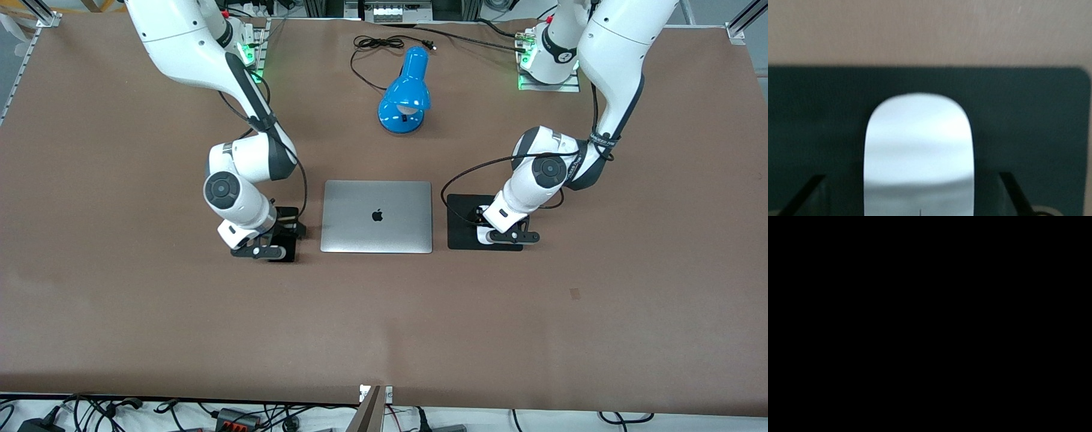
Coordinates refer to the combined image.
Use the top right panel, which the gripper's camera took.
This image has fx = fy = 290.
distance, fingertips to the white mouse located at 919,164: 1.2 cm
